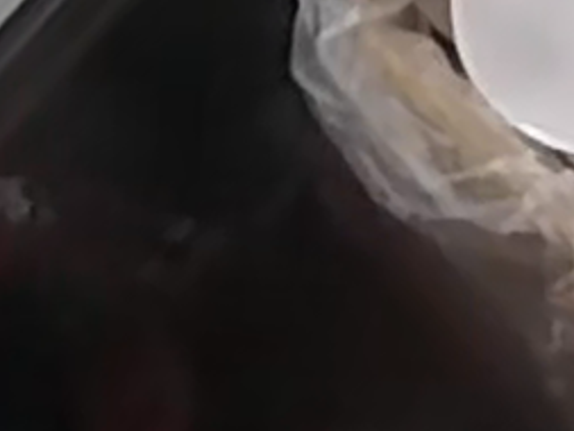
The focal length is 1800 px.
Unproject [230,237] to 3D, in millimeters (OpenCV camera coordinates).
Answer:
(-29, 11, 931)

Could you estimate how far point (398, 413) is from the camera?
3.356 ft

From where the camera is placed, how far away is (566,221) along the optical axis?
0.440 metres

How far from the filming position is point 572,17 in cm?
47.3

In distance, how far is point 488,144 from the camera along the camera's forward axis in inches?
17.64

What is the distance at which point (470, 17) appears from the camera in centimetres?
47.4

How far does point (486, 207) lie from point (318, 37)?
60 mm

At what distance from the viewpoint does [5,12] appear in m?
0.468

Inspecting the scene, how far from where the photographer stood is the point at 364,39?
447 millimetres

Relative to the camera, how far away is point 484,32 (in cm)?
47.3

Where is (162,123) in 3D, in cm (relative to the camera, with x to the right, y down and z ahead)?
(-6.0, -4.4, 85.9)

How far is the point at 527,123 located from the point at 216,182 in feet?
1.460

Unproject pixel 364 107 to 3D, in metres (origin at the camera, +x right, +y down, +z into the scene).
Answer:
(0.019, -0.027, 0.449)

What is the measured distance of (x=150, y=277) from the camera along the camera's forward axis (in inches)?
35.83
